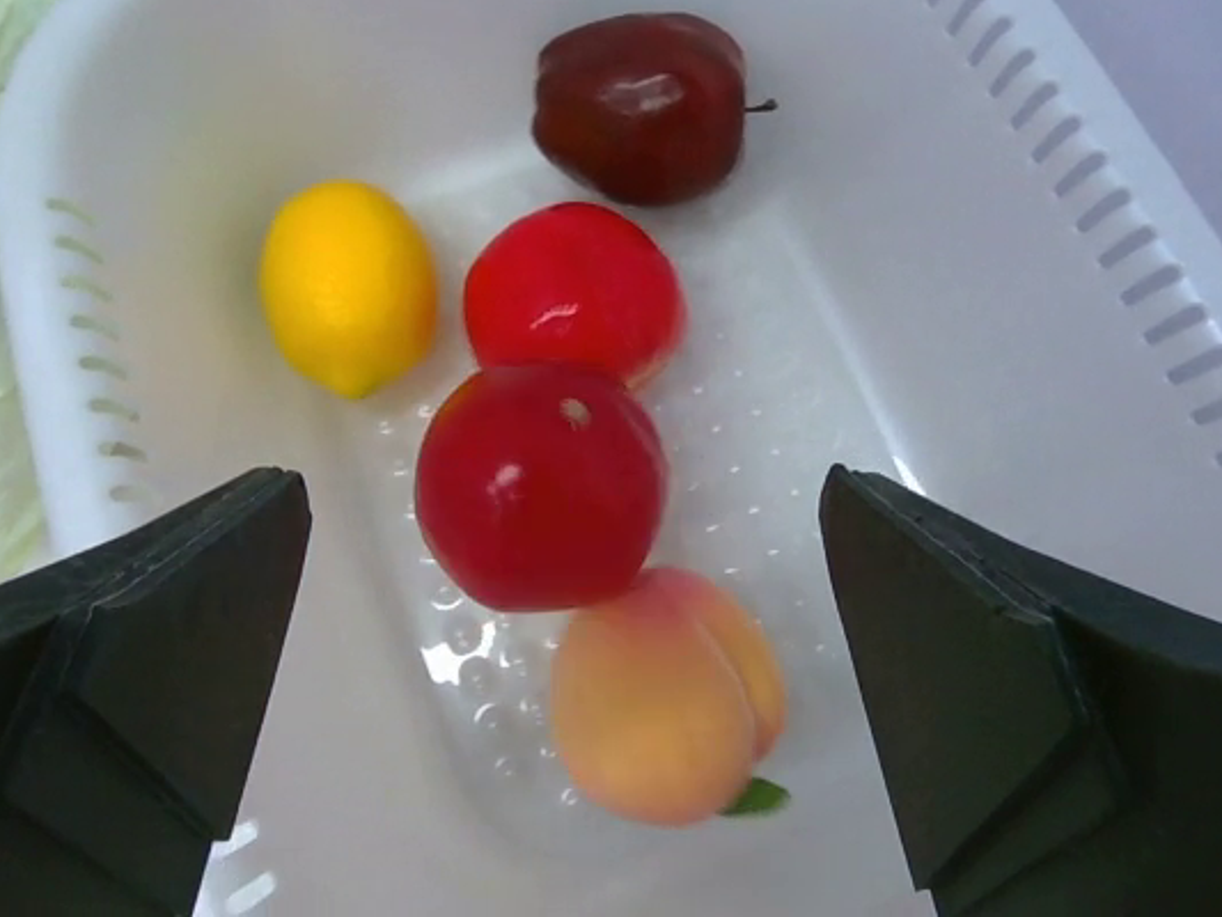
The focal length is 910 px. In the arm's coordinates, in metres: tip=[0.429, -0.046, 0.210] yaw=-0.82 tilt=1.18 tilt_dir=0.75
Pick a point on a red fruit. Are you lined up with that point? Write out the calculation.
Red fruit: pixel (539, 484)
Spot straight below the gripper: (554, 542)
Gap right in the image: about -0.004 m
Gap up in the image: about 0.013 m
Image right, in the arm's axes = (cos(yaw), sin(yaw)) = (cos(-0.82), sin(-0.82)) = (0.682, -0.731)
Image up, in the arm's axes = (-sin(yaw), cos(yaw)) = (0.731, 0.682)
Move = gap right * image right + gap up * image up = -0.004 * (0.682, -0.731) + 0.013 * (0.731, 0.682) = (0.007, 0.012) m
New position = tip + move = (0.429, -0.046) + (0.007, 0.012) = (0.436, -0.034) m
Length of the move = sqrt(0.007^2 + 0.012^2) = 0.014 m
Lined up (within 0.02 m)? 0.014 < 0.02, so yes
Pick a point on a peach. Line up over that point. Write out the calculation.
Peach: pixel (666, 695)
Spot straight below the gripper: (554, 542)
Gap right in the image: about 0.033 m
Gap up in the image: about -0.040 m
Image right, in the arm's axes = (cos(yaw), sin(yaw)) = (cos(-0.82), sin(-0.82)) = (0.682, -0.731)
Image up, in the arm's axes = (-sin(yaw), cos(yaw)) = (0.731, 0.682)
Move = gap right * image right + gap up * image up = 0.033 * (0.682, -0.731) + (-0.040) * (0.731, 0.682) = (-0.007, -0.051) m
New position = tip + move = (0.429, -0.046) + (-0.007, -0.051) = (0.422, -0.097) m
Length of the move = sqrt((-0.007)^2 + (-0.051)^2) = 0.051 m
Lined up before moving (within 0.02 m)? 0.051 >= 0.02, so no
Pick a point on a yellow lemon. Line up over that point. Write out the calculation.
Yellow lemon: pixel (349, 285)
Spot straight below the gripper: (554, 542)
Gap right in the image: about -0.075 m
Gap up in the image: about 0.097 m
Image right, in the arm's axes = (cos(yaw), sin(yaw)) = (cos(-0.82), sin(-0.82)) = (0.682, -0.731)
Image up, in the arm's axes = (-sin(yaw), cos(yaw)) = (0.731, 0.682)
Move = gap right * image right + gap up * image up = -0.075 * (0.682, -0.731) + 0.097 * (0.731, 0.682) = (0.020, 0.121) m
New position = tip + move = (0.429, -0.046) + (0.020, 0.121) = (0.449, 0.075) m
Length of the move = sqrt(0.020^2 + 0.121^2) = 0.123 m
Lined up before moving (within 0.02 m)? 0.123 >= 0.02, so no
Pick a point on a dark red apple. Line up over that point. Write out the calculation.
Dark red apple: pixel (638, 104)
Spot straight below the gripper: (554, 542)
Gap right in the image: about 0.029 m
Gap up in the image: about 0.163 m
Image right, in the arm's axes = (cos(yaw), sin(yaw)) = (cos(-0.82), sin(-0.82)) = (0.682, -0.731)
Image up, in the arm's axes = (-sin(yaw), cos(yaw)) = (0.731, 0.682)
Move = gap right * image right + gap up * image up = 0.029 * (0.682, -0.731) + 0.163 * (0.731, 0.682) = (0.139, 0.090) m
New position = tip + move = (0.429, -0.046) + (0.139, 0.090) = (0.568, 0.044) m
Length of the move = sqrt(0.139^2 + 0.090^2) = 0.166 m
Lined up before moving (within 0.02 m)? 0.166 >= 0.02, so no
